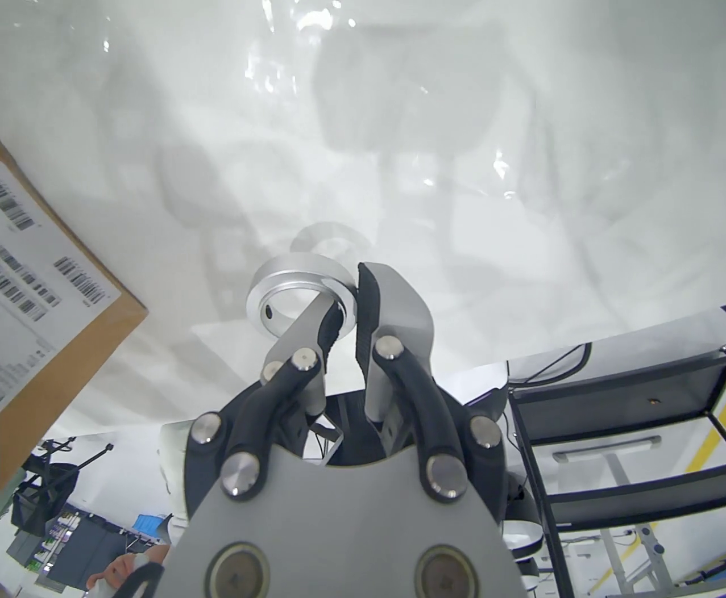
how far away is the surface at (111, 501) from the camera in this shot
302.6 cm

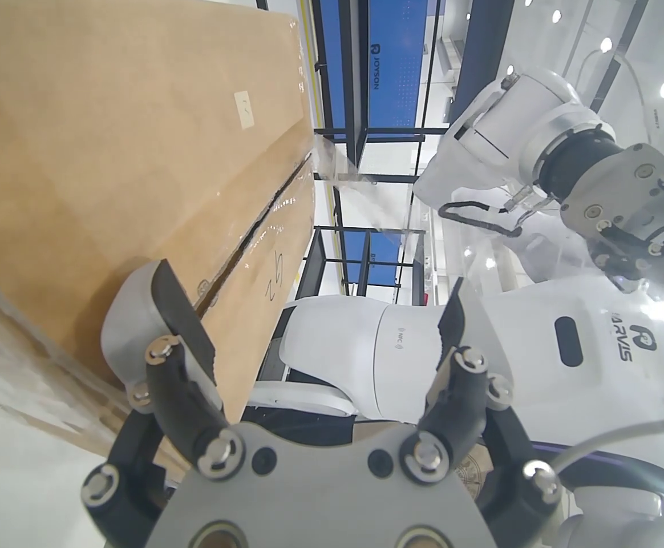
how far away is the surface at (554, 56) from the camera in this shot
348.1 cm

